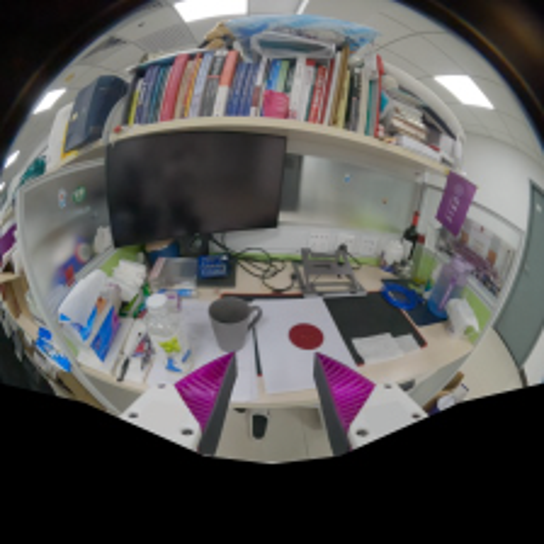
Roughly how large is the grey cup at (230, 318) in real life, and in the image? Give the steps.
Physical size ≈ 10.4 cm
Endpoints: (217, 341), (242, 299)
Size in the image = √((242 - 217)² + (341 - 299)²) = 49 px
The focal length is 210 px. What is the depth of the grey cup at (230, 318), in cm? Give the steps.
Depth = focal length · physical size / size in the image = 210 · 10.4 / 49 = 44.6 cm
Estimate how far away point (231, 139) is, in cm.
51.4
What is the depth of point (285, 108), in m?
0.396
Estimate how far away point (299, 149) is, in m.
0.658
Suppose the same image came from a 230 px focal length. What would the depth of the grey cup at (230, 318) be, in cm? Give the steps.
Depth = focal length · physical size / size in the image = 230 · 10.4 / 49 = 48.8 cm
